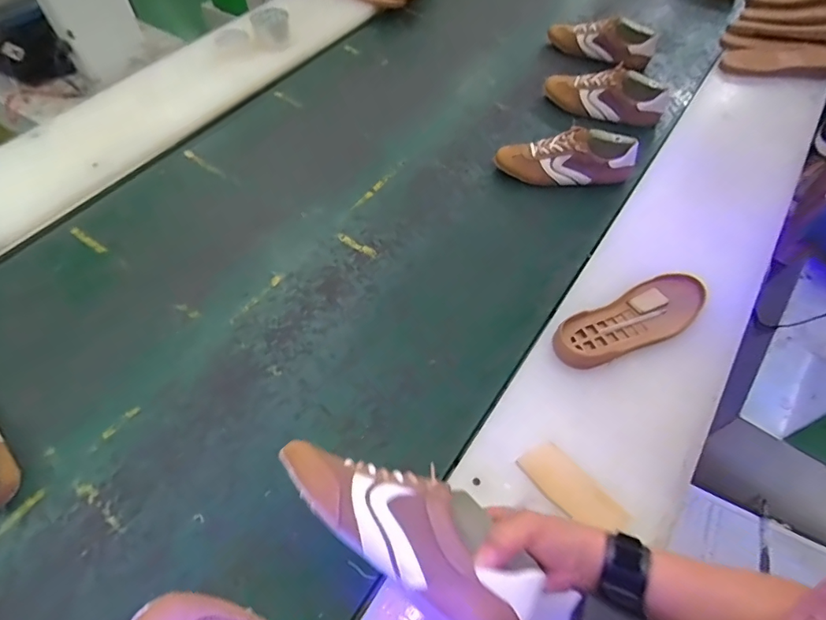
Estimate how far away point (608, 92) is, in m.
1.060
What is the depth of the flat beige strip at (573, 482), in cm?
58.0
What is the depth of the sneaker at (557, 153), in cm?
96.7
